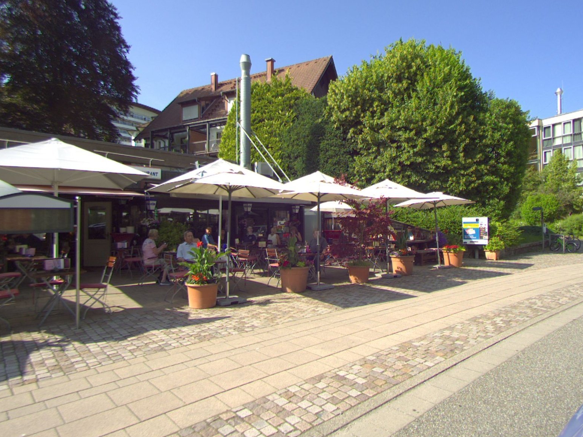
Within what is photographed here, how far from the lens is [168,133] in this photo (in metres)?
31.2

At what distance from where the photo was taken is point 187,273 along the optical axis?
6.46m

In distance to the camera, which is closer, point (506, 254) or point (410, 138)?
point (506, 254)

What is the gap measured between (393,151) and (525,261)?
7.03 metres

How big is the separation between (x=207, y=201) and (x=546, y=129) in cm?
5791

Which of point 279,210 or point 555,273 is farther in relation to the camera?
point 279,210

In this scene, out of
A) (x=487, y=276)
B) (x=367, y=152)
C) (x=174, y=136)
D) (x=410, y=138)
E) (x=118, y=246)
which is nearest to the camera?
(x=487, y=276)

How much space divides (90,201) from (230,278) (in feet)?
19.9

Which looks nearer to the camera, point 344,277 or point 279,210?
point 344,277

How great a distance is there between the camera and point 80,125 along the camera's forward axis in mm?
32006

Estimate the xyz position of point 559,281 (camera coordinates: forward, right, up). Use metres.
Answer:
(8.78, 6.39, -1.45)

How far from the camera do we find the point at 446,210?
54.0 feet

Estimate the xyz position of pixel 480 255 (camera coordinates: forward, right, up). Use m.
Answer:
(14.64, 7.51, -1.40)

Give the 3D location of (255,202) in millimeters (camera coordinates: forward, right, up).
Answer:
(13794, -1346, 560)

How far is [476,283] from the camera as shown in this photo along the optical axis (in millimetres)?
8660

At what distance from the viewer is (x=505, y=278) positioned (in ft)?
30.4

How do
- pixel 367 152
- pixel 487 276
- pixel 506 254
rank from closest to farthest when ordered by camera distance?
pixel 487 276
pixel 506 254
pixel 367 152

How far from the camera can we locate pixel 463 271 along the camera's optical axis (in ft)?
34.9

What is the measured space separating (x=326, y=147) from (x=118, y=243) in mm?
11653

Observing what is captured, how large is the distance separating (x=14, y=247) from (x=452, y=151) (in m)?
15.9

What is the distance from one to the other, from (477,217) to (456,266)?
3.74m

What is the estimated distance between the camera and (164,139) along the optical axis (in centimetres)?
3500

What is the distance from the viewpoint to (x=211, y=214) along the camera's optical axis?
18.0 m
